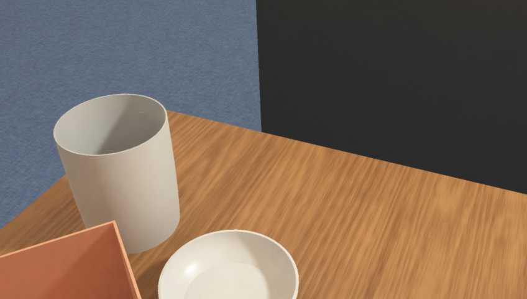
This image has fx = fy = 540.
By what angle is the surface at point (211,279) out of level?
approximately 0 degrees
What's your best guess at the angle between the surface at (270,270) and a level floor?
approximately 33 degrees
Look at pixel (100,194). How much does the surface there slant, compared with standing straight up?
approximately 1 degree
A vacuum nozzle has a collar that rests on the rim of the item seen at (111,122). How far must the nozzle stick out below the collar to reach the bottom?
approximately 3.6 inches
